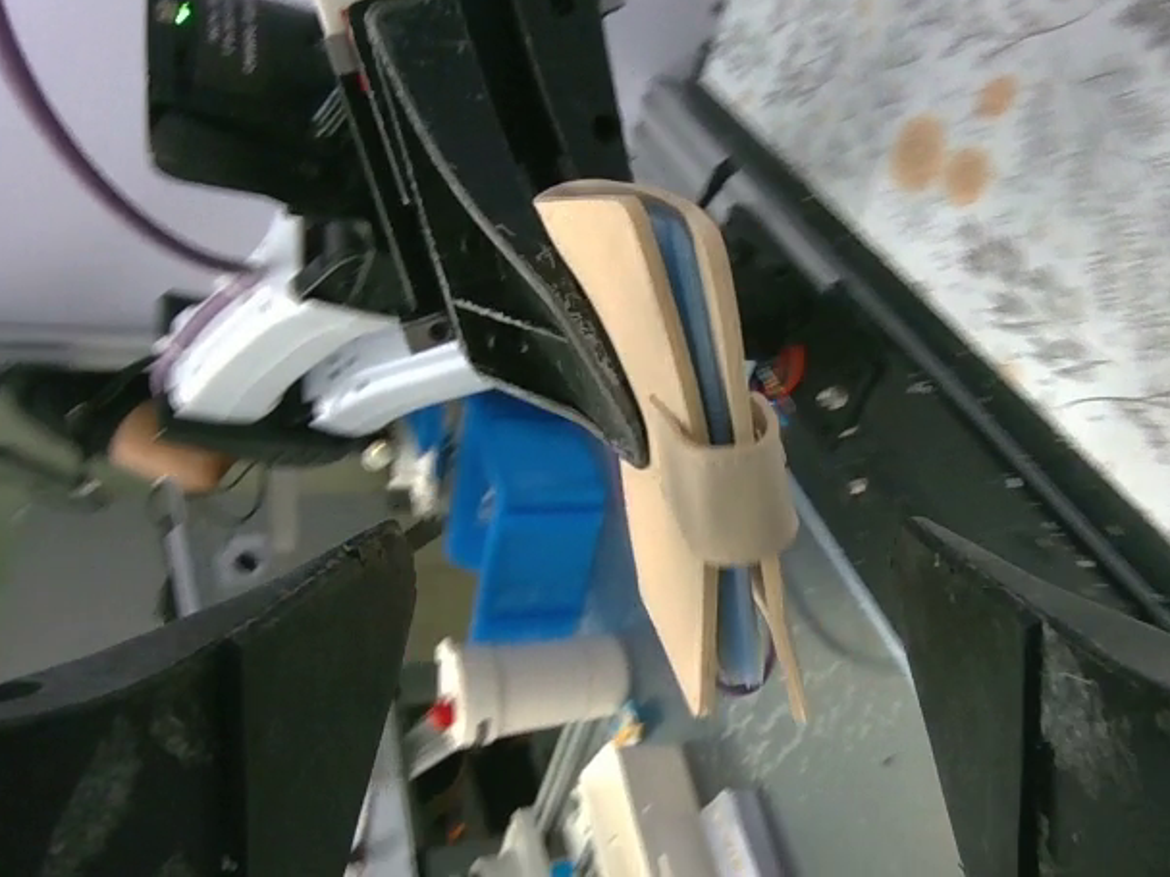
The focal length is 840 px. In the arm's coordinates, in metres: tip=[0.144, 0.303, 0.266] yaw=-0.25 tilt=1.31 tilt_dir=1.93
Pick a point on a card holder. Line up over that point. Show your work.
Card holder: at (681, 432)
Going straight down, the gripper lands at: (679, 525)
Offset right in the picture ≈ 0.007 m
Offset up in the picture ≈ 0.017 m
Picture right, in the arm's axes = (cos(yaw), sin(yaw)) = (cos(-0.25), sin(-0.25)) = (0.969, -0.247)
Picture up, in the arm's axes = (-sin(yaw), cos(yaw)) = (0.247, 0.969)
Move = offset right * picture right + offset up * picture up = 0.007 * (0.969, -0.247) + 0.017 * (0.247, 0.969) = (0.011, 0.015) m
Target = tip + move = (0.144, 0.303) + (0.011, 0.015) = (0.155, 0.318) m
Length of the move = sqrt(0.011^2 + 0.015^2) = 0.019 m
Lined up before the move (within 0.02 m)? 0.019 < 0.02, so yes
